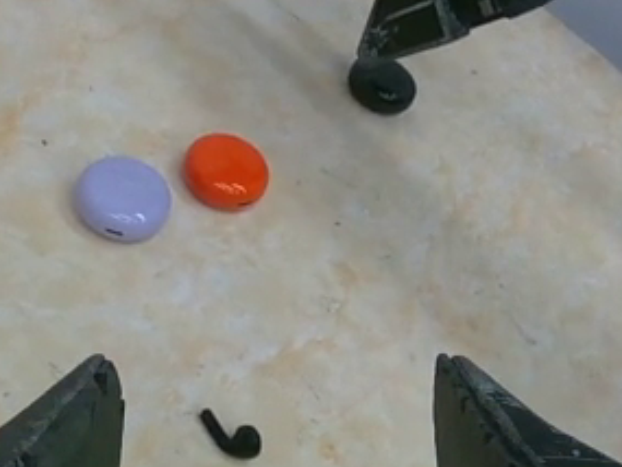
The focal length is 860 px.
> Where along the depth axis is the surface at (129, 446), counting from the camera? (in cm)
36.6 cm
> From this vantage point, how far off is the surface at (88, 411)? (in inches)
4.7 in
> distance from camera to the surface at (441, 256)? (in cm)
52.4 cm
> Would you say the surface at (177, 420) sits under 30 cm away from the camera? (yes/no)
no
